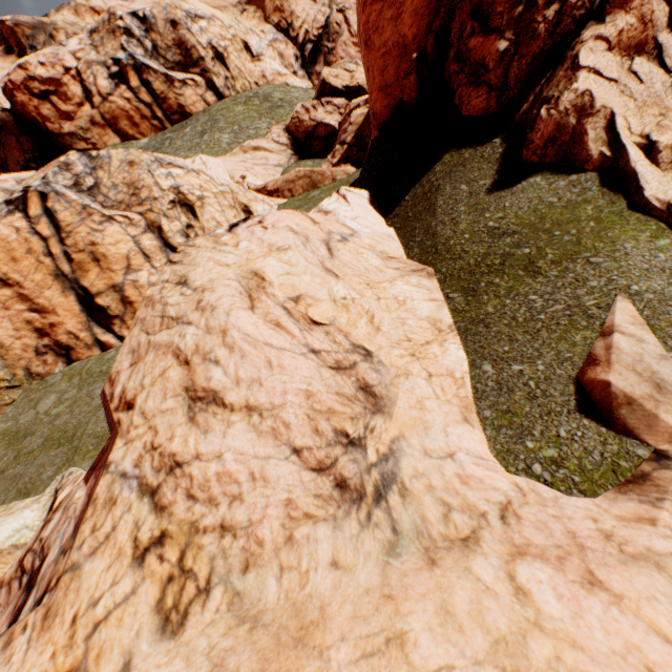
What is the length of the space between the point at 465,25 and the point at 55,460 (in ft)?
50.2

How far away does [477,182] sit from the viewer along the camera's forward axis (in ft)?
17.2

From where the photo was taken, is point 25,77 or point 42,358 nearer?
point 42,358

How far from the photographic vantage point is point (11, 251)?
14523 mm

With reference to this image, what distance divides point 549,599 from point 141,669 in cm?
256

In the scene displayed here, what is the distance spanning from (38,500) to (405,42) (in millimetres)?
15231

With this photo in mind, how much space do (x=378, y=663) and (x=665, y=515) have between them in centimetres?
218

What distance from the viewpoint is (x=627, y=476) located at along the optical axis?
2633mm

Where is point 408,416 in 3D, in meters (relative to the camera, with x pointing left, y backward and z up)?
(-0.69, -3.18, -0.76)

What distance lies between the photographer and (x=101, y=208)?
1611cm

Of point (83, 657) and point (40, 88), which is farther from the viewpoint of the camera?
point (40, 88)

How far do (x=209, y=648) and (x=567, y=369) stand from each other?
360 centimetres

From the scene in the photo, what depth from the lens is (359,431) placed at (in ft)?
10.3

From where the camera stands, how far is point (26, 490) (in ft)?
32.9

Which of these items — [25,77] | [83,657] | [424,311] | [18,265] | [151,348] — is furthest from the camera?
[25,77]

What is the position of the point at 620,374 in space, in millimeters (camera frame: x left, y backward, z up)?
(-2406, -2846, -325)

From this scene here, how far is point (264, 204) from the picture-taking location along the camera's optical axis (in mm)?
22703

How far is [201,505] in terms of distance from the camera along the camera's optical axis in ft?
9.15

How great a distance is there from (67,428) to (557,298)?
1474 cm

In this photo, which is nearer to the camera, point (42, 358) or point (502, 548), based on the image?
point (502, 548)

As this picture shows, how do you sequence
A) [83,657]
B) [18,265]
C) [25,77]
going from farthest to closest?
[25,77] > [18,265] > [83,657]

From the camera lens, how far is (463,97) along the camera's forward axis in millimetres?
6020

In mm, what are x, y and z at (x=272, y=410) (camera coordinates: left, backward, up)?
(588, -3109, -685)
